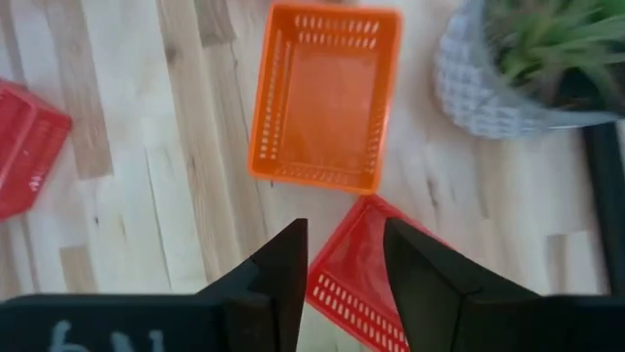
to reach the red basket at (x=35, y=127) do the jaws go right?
no
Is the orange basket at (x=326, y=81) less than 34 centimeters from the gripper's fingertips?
yes
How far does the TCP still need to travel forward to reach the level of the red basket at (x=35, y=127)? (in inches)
Around 9.0 inches forward.
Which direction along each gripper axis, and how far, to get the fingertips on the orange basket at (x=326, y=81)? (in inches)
It's 0.1 inches right, 1.3 inches up and 10.0 inches forward in the gripper's frame.
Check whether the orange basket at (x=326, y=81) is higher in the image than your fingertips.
Yes.
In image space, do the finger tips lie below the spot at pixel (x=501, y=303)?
No.
